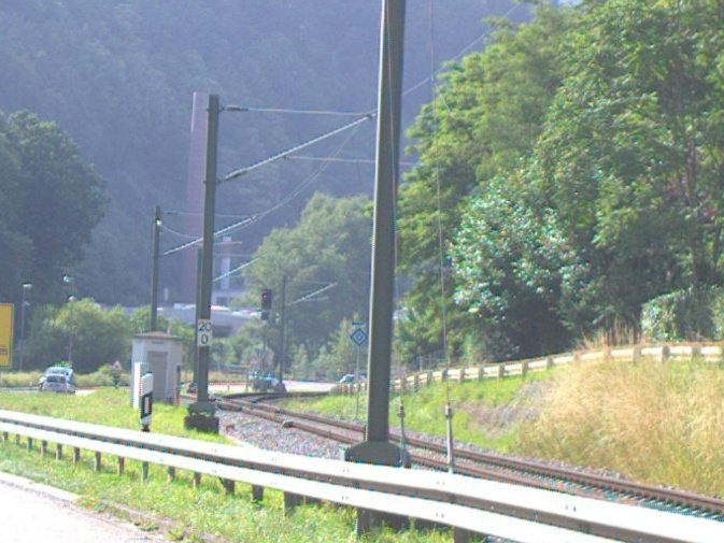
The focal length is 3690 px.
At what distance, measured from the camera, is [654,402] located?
194 feet

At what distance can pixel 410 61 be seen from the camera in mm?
35004

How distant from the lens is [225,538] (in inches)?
1171

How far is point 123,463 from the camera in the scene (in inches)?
1663

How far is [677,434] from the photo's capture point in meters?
56.1
